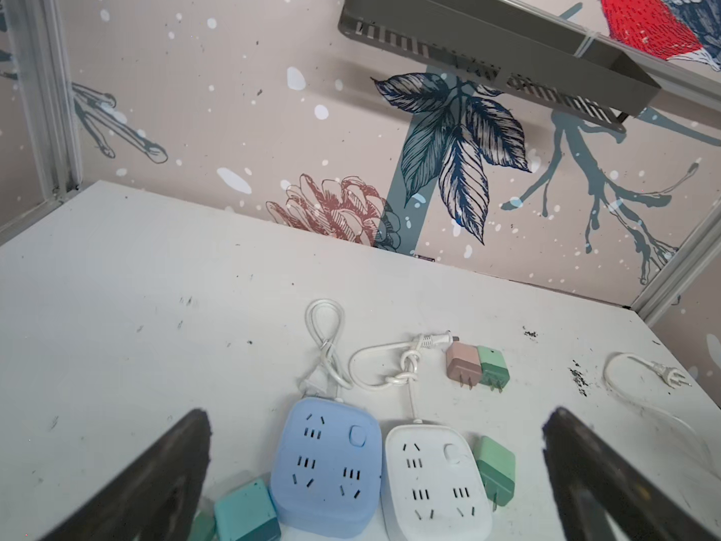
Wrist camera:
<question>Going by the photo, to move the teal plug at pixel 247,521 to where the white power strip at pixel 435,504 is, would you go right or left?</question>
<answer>right</answer>
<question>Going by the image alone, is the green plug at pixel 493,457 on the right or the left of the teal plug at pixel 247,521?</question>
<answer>right</answer>
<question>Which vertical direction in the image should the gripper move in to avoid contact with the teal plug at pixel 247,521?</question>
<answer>up</answer>
